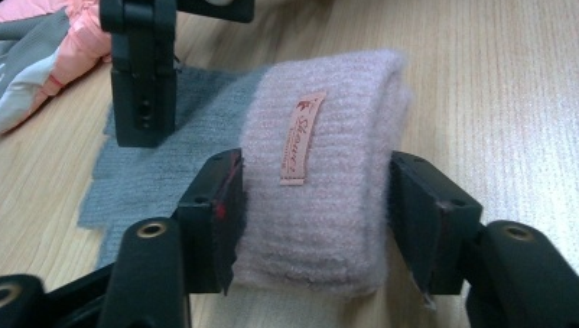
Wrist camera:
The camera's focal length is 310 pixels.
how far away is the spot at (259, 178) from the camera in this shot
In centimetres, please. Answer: Roughly 9.8 centimetres.
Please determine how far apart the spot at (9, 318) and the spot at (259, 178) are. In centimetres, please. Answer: Roughly 6.4 centimetres.
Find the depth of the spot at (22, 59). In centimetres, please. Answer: Roughly 23.4 centimetres.
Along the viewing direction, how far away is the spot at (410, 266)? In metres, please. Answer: Roughly 0.080 metres.
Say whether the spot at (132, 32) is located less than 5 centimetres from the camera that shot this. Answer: No.
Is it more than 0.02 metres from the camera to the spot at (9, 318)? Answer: Yes.
